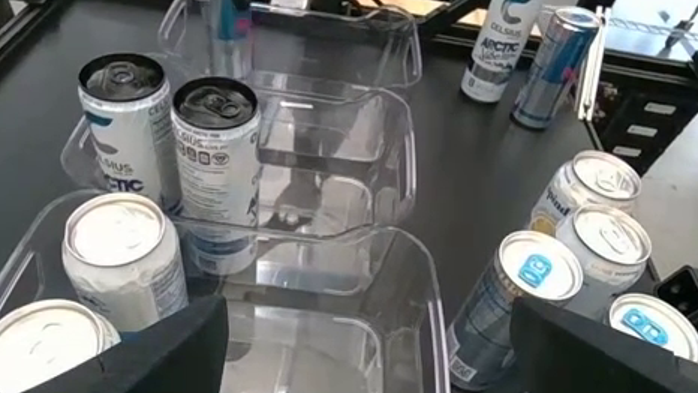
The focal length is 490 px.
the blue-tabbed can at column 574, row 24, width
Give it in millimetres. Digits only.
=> 52
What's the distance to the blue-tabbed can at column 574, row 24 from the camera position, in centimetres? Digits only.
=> 52.7
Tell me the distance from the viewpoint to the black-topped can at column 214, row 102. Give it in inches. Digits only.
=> 12.0
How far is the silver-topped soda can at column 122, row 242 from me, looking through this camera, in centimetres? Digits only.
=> 27.4
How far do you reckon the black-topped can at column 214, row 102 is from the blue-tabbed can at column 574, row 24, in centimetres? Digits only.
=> 43.0
